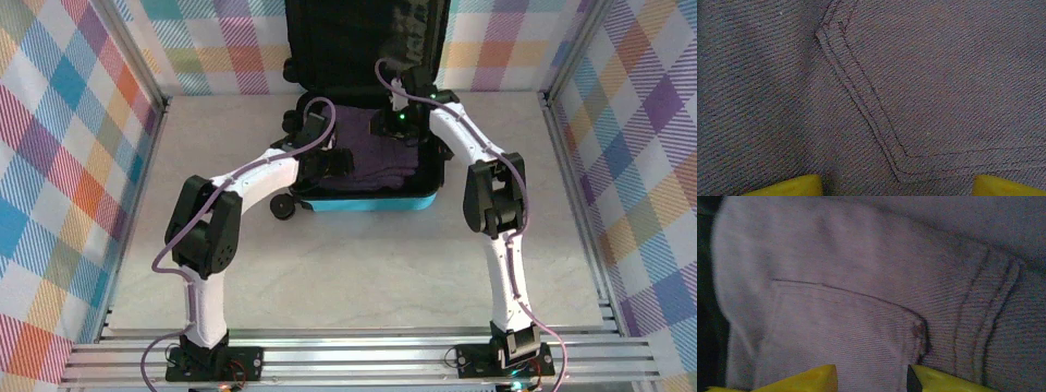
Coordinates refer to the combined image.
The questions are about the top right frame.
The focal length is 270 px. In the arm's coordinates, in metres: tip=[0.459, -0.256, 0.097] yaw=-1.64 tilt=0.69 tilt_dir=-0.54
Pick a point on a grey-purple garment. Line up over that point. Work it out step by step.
Grey-purple garment: at (955, 59)
Going straight down, the gripper lands at: (893, 187)
Offset right in the picture ≈ 0.028 m
Offset up in the picture ≈ 0.050 m
Picture right, in the arm's axes = (cos(yaw), sin(yaw)) = (cos(-1.64), sin(-1.64)) = (-0.069, -0.998)
Picture up, in the arm's axes = (-sin(yaw), cos(yaw)) = (0.998, -0.069)
Move = offset right × picture right + offset up × picture up = 0.028 × (-0.069, -0.998) + 0.050 × (0.998, -0.069) = (0.048, -0.031) m
New position = tip + move = (0.459, -0.256) + (0.048, -0.031) = (0.507, -0.287) m
Length of the move = √(0.048² + (-0.031)²) = 0.057 m
Lined up before moving (within 0.02 m)? 0.057 ≥ 0.02, so no
